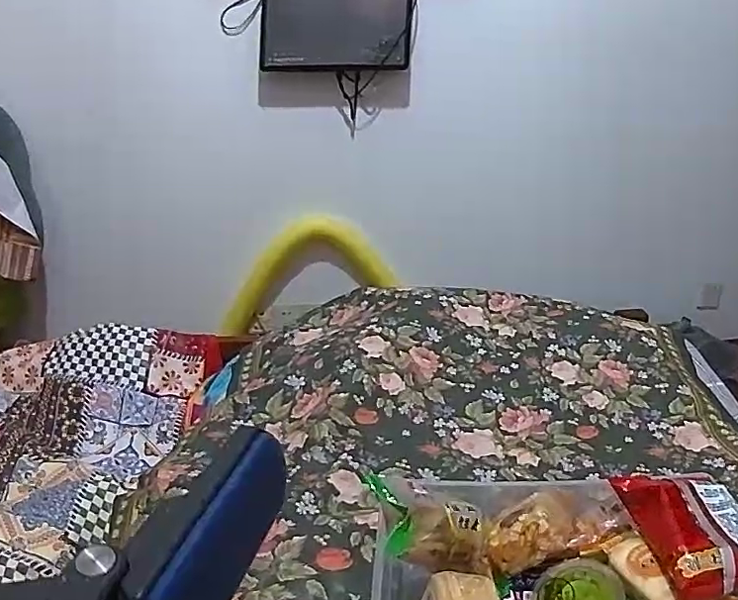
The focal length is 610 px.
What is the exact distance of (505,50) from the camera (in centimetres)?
154.3

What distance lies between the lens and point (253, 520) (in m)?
0.112

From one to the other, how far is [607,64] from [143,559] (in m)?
1.778

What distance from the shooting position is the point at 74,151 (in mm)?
1612

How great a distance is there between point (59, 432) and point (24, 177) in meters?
0.906

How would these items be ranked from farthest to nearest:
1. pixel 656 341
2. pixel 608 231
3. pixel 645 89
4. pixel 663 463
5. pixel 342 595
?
1. pixel 608 231
2. pixel 645 89
3. pixel 656 341
4. pixel 663 463
5. pixel 342 595

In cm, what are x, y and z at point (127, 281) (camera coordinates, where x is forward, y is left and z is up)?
(175.1, 74.5, 4.3)

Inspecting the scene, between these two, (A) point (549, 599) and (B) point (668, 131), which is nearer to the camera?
(A) point (549, 599)

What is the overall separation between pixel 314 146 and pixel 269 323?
0.522 m

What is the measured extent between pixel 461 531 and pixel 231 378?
2.167 ft

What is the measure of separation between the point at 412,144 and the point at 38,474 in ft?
4.102

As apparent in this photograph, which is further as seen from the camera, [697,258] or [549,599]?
[697,258]

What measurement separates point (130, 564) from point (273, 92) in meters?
1.623

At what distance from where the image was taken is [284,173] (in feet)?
5.443

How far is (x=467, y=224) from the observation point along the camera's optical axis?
5.651 feet

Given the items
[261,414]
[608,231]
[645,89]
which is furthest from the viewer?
[608,231]

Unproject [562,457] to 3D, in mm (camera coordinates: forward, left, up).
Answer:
(643, -210, -180)

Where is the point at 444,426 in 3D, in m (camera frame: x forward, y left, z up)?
(0.703, -0.085, -0.148)

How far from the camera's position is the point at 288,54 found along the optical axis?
1475 mm

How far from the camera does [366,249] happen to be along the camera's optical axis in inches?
67.95

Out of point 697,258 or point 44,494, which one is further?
point 697,258

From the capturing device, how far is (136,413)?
105.2 cm

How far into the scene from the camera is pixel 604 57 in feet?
5.071
